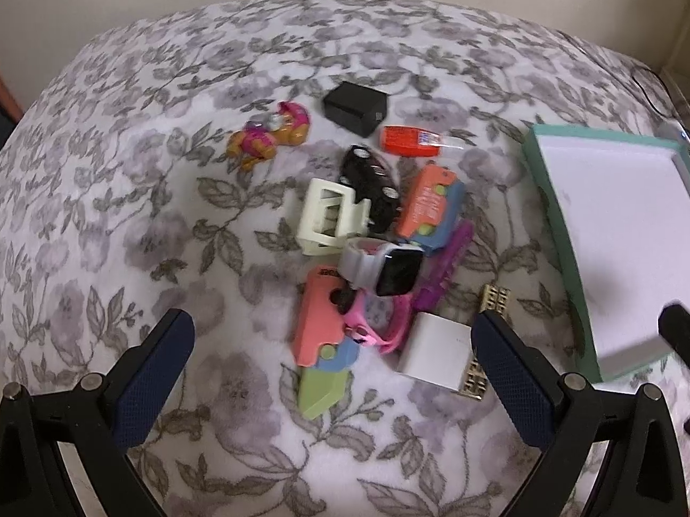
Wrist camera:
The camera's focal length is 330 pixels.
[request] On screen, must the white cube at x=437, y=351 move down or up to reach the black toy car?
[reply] up
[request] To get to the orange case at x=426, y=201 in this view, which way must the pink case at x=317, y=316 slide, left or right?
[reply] right
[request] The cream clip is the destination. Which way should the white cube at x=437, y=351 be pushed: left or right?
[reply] left
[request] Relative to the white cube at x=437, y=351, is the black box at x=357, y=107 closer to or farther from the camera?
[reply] farther
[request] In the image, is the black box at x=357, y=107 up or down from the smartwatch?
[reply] up
